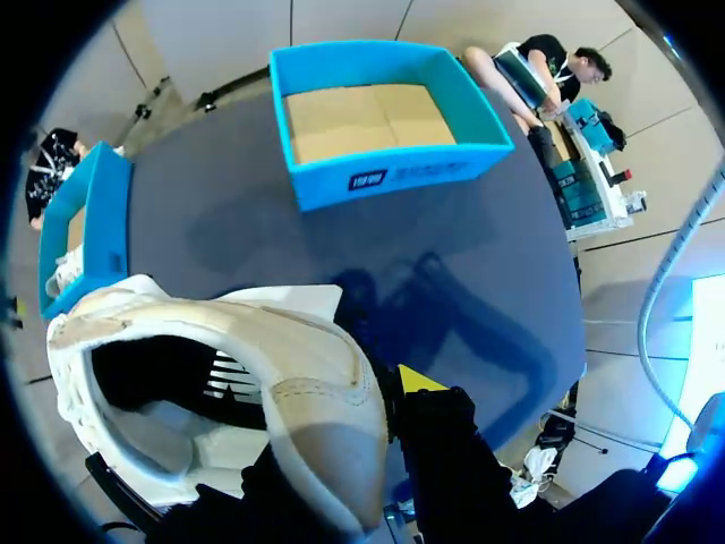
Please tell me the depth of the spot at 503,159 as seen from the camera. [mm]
About 493 millimeters.
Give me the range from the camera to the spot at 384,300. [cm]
Maybe 39.6 centimeters.
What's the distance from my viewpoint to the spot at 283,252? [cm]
It's about 36.6 centimeters away.
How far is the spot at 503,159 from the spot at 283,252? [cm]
Close to 55.6 centimeters.
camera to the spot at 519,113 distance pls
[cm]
Looks like 77.1 centimeters.
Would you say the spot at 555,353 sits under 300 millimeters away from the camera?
No
